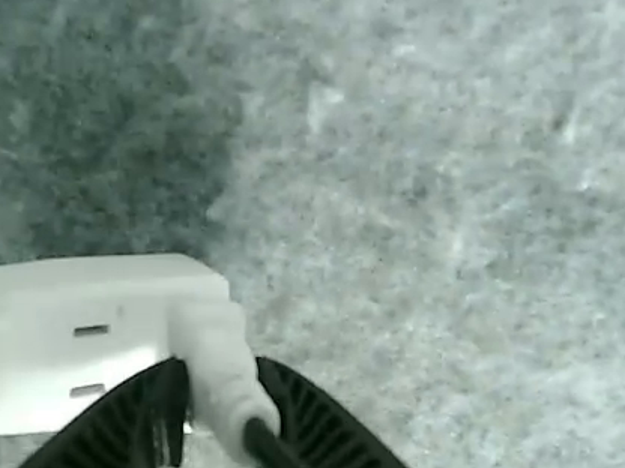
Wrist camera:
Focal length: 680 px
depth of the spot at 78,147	0.16 m
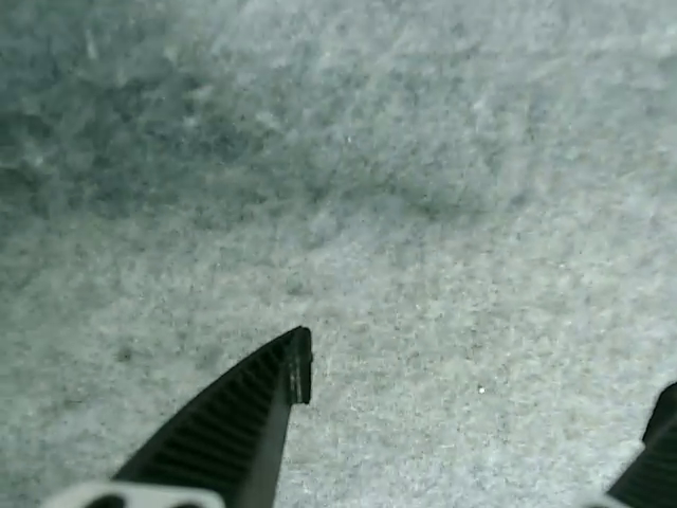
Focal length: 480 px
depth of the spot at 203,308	0.16 m
